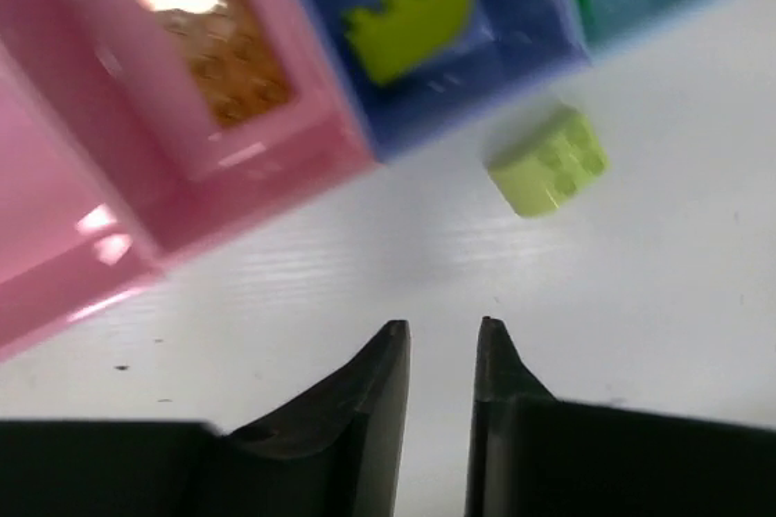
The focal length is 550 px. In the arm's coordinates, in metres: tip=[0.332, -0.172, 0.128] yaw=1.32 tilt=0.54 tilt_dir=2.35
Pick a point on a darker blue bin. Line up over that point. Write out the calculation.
Darker blue bin: pixel (521, 39)
Where the gripper would land: (357, 210)
Error right in the image ≈ 0.059 m
Error up in the image ≈ 0.073 m
Image right, in the arm's axes = (cos(yaw), sin(yaw)) = (cos(1.32), sin(1.32)) = (0.248, 0.969)
Image up, in the arm's axes = (-sin(yaw), cos(yaw)) = (-0.969, 0.248)
Move = error right × image right + error up × image up = 0.059 × (0.248, 0.969) + 0.073 × (-0.969, 0.248) = (-0.056, 0.075) m
Target = tip + move = (0.332, -0.172) + (-0.056, 0.075) = (0.276, -0.097) m
Distance to move = √((-0.056)² + 0.075²) = 0.094 m
Lined up before moving (within 0.02 m)? 0.094 ≥ 0.02, so no
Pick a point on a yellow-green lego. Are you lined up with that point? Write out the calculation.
Yellow-green lego: pixel (420, 20)
Where the gripper would land: (357, 210)
Error right in the image ≈ 0.022 m
Error up in the image ≈ 0.080 m
Image right, in the arm's axes = (cos(yaw), sin(yaw)) = (cos(1.32), sin(1.32)) = (0.248, 0.969)
Image up, in the arm's axes = (-sin(yaw), cos(yaw)) = (-0.969, 0.248)
Move = error right × image right + error up × image up = 0.022 × (0.248, 0.969) + 0.080 × (-0.969, 0.248) = (-0.072, 0.041) m
Target = tip + move = (0.332, -0.172) + (-0.072, 0.041) = (0.260, -0.131) m
Distance to move = √((-0.072)² + 0.041²) = 0.083 m
Lined up (within 0.02 m)? 0.083 ≥ 0.02, so no
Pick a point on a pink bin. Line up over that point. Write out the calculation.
Pink bin: pixel (125, 179)
Where the gripper would land: (357, 210)
Error right in the image ≈ -0.078 m
Error up in the image ≈ 0.035 m
Image right, in the arm's axes = (cos(yaw), sin(yaw)) = (cos(1.32), sin(1.32)) = (0.248, 0.969)
Image up, in the arm's axes = (-sin(yaw), cos(yaw)) = (-0.969, 0.248)
Move = error right × image right + error up × image up = -0.078 × (0.248, 0.969) + 0.035 × (-0.969, 0.248) = (-0.053, -0.067) m
Target = tip + move = (0.332, -0.172) + (-0.053, -0.067) = (0.279, -0.239) m
Distance to move = √((-0.053)² + (-0.067)²) = 0.085 m
Lined up before moving (within 0.02 m)? 0.085 ≥ 0.02, so no
